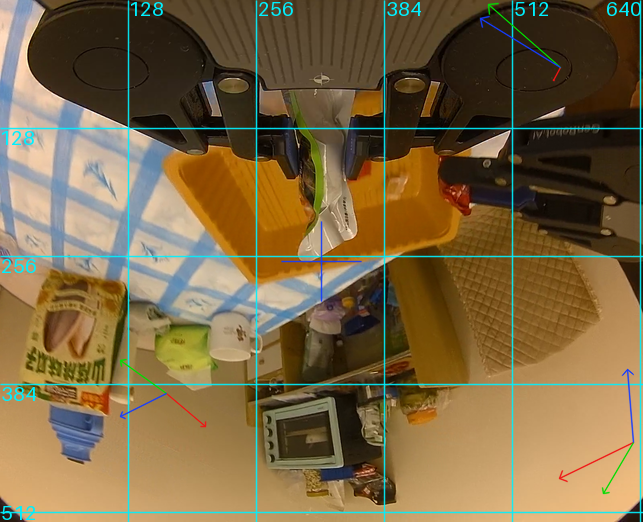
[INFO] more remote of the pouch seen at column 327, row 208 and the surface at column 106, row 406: the surface at column 106, row 406
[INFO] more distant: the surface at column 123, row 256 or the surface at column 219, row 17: the surface at column 123, row 256
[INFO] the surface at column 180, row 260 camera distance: 42.7 centimeters
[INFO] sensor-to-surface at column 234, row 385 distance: 126.7 centimeters
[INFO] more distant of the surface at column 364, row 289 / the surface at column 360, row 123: the surface at column 364, row 289
